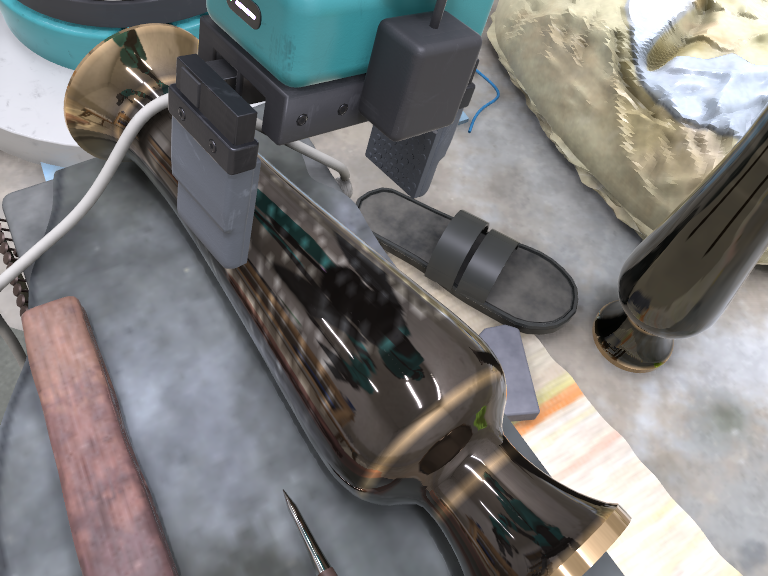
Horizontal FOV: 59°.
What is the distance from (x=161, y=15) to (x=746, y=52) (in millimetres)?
582

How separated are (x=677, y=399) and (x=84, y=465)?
53.2 cm

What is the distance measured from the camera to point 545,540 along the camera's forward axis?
0.252 meters

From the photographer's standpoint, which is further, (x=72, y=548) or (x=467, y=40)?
(x=72, y=548)

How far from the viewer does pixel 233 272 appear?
31.9cm

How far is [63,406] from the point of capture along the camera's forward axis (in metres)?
0.321

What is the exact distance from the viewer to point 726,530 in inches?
22.96

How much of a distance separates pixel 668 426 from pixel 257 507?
1.457ft

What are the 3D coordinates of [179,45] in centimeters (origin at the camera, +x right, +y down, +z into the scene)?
(-11.3, -13.4, 37.8)

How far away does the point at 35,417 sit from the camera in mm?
339

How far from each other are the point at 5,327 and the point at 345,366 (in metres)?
0.238

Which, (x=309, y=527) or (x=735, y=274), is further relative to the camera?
(x=735, y=274)

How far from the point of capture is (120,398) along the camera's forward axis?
1.140 ft

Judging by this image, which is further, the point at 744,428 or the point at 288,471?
the point at 744,428

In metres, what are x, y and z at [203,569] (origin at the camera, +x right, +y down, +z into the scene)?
(-0.081, 0.127, 0.308)

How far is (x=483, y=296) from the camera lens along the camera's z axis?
2.143ft

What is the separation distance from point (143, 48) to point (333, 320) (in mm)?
193

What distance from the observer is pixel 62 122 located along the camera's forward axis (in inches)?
27.92

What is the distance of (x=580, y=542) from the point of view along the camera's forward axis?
24.7cm

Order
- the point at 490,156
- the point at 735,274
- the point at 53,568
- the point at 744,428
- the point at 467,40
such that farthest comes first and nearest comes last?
the point at 490,156 → the point at 744,428 → the point at 735,274 → the point at 53,568 → the point at 467,40

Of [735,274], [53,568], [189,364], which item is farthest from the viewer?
[735,274]

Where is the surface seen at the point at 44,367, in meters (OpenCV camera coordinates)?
(-0.164, 0.038, 0.330)
